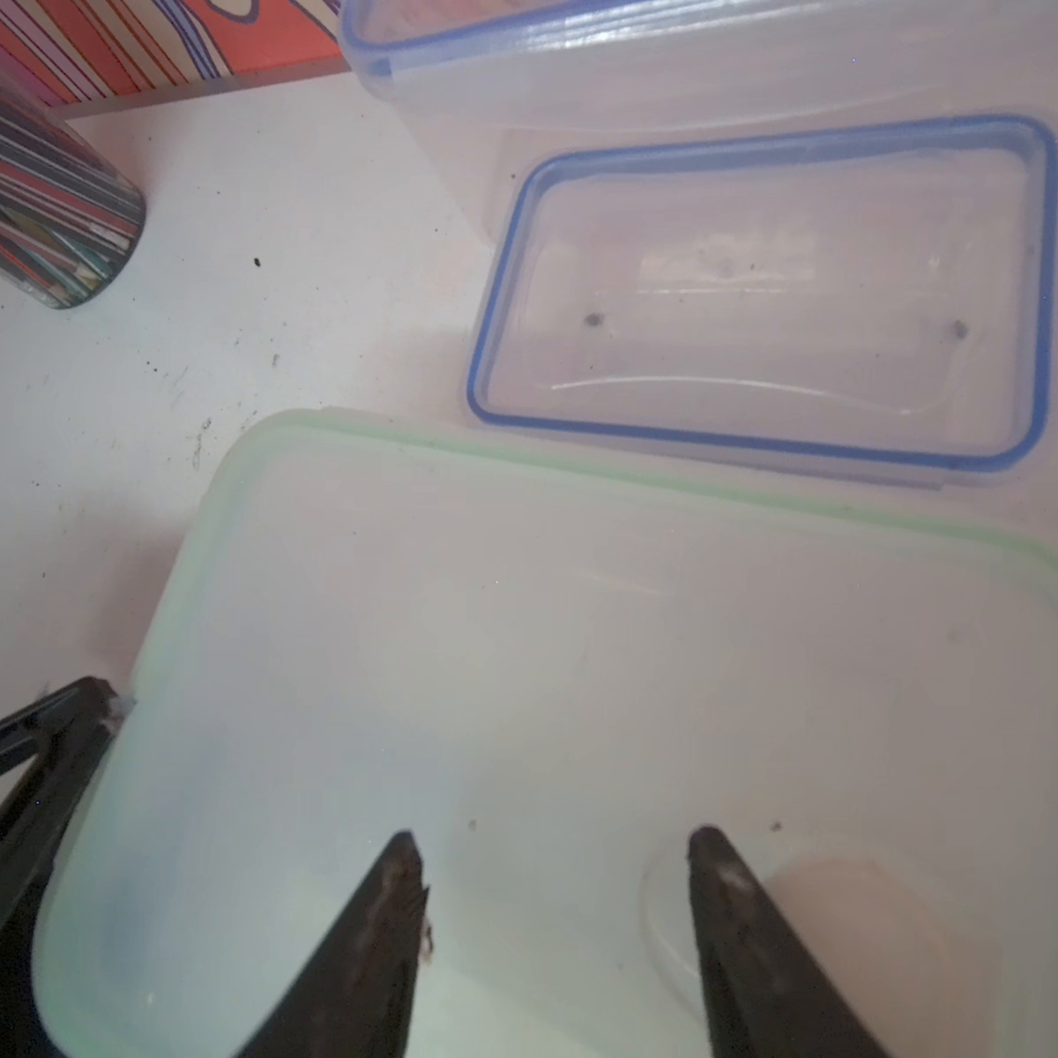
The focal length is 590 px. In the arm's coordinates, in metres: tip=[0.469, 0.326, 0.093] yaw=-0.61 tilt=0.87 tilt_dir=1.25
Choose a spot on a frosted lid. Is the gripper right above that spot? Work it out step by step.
Frosted lid: pixel (787, 302)
Spot straight below the gripper: (645, 824)
Error right in the image ~ 0.056 m
Error up in the image ~ 0.149 m
Image right, in the arm's axes = (cos(yaw), sin(yaw)) = (cos(-0.61), sin(-0.61)) = (0.820, -0.573)
Image up, in the arm's axes = (-sin(yaw), cos(yaw)) = (0.573, 0.820)
Move = error right * image right + error up * image up = 0.056 * (0.820, -0.573) + 0.149 * (0.573, 0.820) = (0.131, 0.090) m
Target = tip + move = (0.469, 0.326) + (0.131, 0.090) = (0.600, 0.416) m
Distance to move = sqrt(0.131**2 + 0.090**2) = 0.159 m
Lined up (within 0.02 m)? 0.159 >= 0.02, so no
